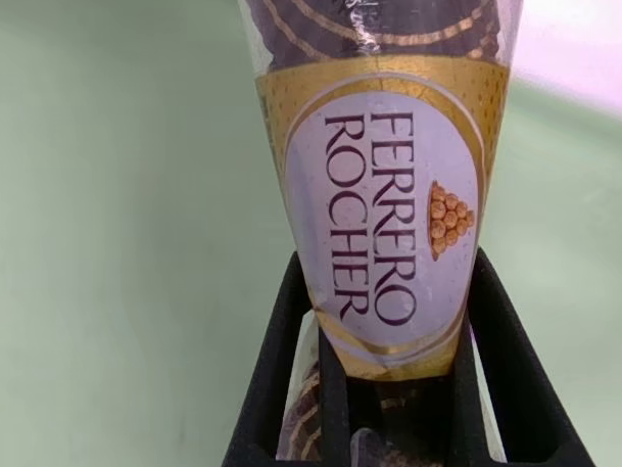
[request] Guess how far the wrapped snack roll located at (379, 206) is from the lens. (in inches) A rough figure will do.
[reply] 3
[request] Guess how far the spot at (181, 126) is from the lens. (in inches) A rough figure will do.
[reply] 9
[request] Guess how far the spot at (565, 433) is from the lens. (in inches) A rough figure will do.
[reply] 3
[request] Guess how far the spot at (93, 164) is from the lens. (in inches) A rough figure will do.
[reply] 9
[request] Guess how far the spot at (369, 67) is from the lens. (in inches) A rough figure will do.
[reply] 3
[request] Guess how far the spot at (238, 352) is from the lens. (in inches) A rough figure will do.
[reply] 8
